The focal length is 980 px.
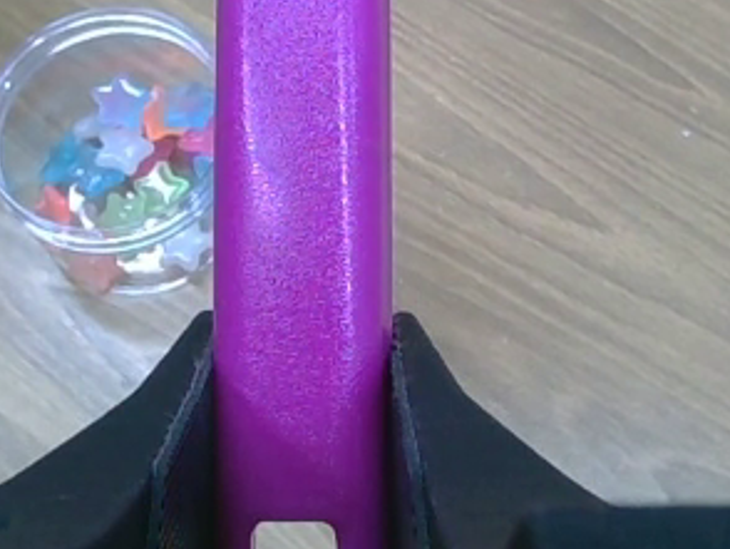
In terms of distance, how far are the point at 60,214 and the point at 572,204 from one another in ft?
0.62

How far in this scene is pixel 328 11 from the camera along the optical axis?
0.12 metres

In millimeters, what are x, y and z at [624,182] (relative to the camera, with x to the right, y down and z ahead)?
(99, -35, 372)

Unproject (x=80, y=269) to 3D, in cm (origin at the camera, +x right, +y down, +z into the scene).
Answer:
(-10.1, -0.2, 34.5)

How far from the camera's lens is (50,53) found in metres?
0.33

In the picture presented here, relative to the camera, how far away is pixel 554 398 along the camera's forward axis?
0.34 meters

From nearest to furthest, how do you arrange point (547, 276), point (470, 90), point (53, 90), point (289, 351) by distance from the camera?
point (289, 351)
point (53, 90)
point (547, 276)
point (470, 90)

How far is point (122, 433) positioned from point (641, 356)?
0.920 feet

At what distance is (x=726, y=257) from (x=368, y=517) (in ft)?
0.93

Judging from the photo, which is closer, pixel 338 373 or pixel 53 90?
pixel 338 373

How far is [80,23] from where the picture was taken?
323 millimetres

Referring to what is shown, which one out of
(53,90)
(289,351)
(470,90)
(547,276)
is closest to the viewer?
(289,351)

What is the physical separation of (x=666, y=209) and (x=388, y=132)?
10.57 inches

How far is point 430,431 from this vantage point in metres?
0.10

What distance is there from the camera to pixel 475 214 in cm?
36.6

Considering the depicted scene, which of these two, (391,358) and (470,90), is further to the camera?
(470,90)

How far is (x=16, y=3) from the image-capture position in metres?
0.39

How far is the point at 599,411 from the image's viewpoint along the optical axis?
34.5cm

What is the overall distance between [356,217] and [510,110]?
274 millimetres

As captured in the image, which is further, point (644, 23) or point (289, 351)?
point (644, 23)

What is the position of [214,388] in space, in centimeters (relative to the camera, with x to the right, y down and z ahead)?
(-1.8, 1.4, 11.9)

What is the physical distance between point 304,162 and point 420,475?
45 millimetres

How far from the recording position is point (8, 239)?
35.7 centimetres
